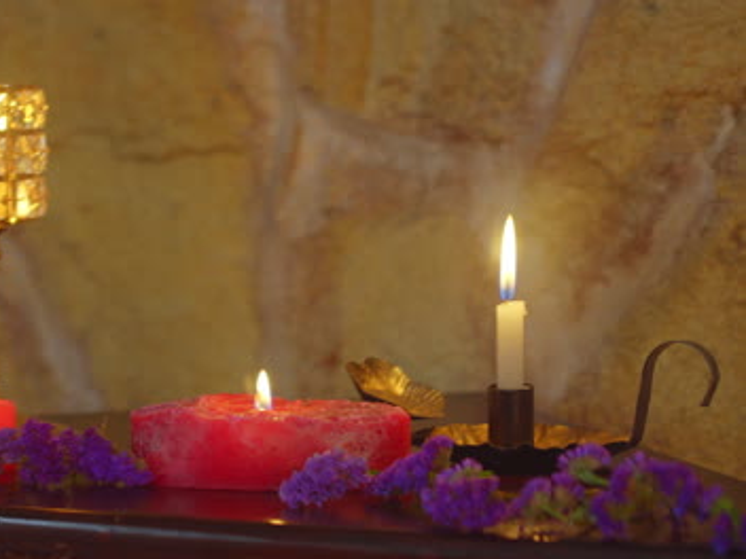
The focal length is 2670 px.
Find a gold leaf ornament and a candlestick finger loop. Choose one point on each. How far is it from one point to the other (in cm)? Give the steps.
Gold leaf ornament: pixel (395, 388), depth ≈ 161.1 cm
Candlestick finger loop: pixel (649, 384), depth ≈ 148.9 cm
Difference across the image ≈ 13.6 cm
Depth difference = 161.1 - 148.9 = 12.2 cm
Straight-line distance = √(difference across the image² + depth difference²) = √(13.6² + 12.2²) = 18.3 cm
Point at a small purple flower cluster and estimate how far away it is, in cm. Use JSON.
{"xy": [39, 460], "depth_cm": 142.9}
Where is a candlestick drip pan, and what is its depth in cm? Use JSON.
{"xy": [522, 454], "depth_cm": 144.8}
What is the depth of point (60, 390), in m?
1.90
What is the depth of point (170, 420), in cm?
142.7
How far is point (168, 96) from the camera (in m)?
1.86
